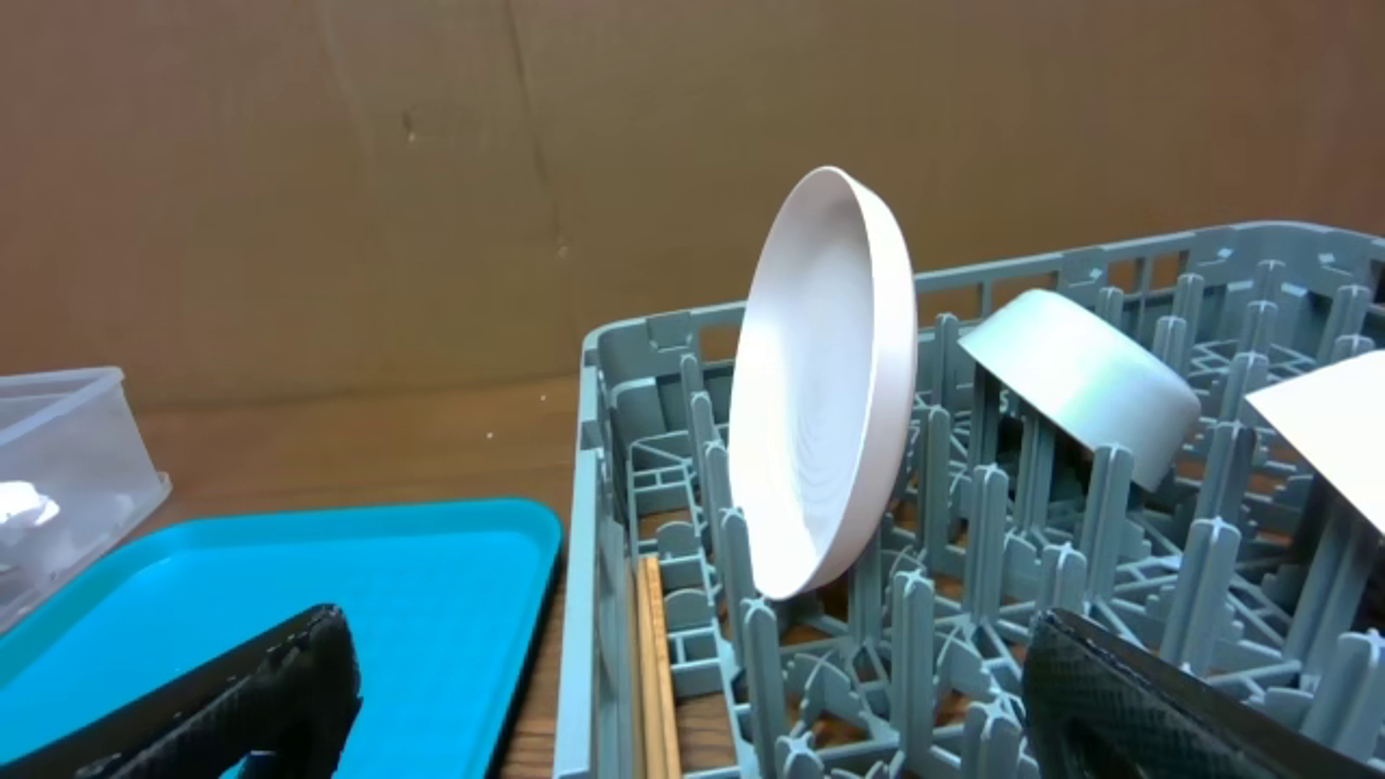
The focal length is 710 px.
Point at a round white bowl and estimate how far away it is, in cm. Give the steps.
Pixel: (1085, 375)
Edge pixels: (1053, 420), (1117, 331)
Apparent size = √((1117 - 1053)² + (420 - 331)²) = 110 px
Actual size ≈ 4.9 cm
Distance = focal length · actual size / apparent size = 710 · 4.9 / 110 = 31.6 cm
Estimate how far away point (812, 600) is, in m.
0.327
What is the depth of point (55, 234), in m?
0.624
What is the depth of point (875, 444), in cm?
22.4
